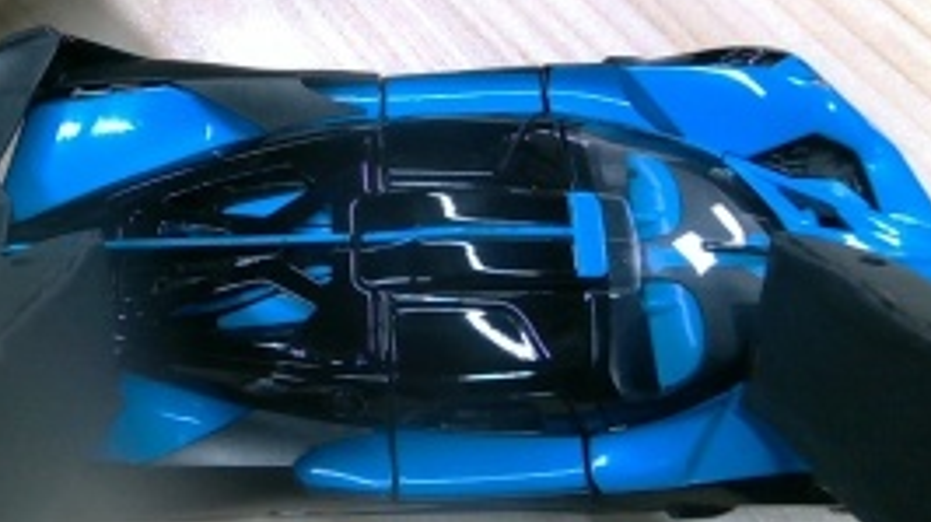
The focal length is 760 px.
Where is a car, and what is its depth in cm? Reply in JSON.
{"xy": [439, 257], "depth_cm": 9.4}
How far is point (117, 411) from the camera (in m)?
0.090
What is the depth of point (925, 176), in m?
0.134
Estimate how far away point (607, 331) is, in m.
0.095
